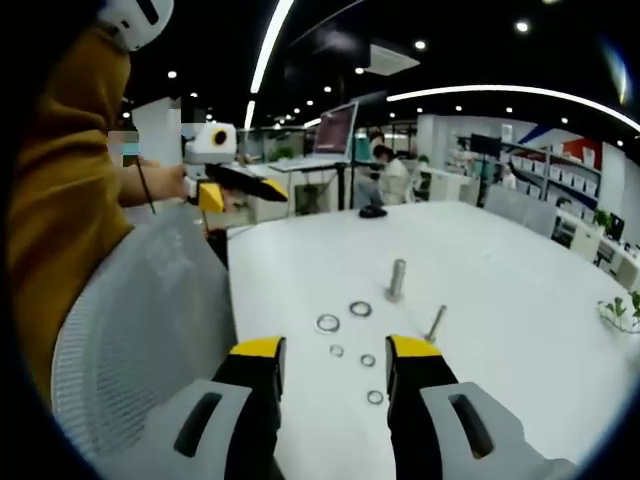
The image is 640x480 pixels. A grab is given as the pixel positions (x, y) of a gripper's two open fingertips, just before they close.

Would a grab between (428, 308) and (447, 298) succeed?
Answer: No

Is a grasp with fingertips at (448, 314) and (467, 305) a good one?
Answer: No

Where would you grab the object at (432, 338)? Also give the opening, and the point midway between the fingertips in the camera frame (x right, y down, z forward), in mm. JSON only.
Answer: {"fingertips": [[424, 332], [447, 319]], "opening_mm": 44, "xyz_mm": [136, 102, 226]}

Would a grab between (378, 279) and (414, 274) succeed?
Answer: Yes

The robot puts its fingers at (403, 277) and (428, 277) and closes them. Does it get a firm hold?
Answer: No

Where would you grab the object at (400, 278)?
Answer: [[381, 273], [414, 282]]

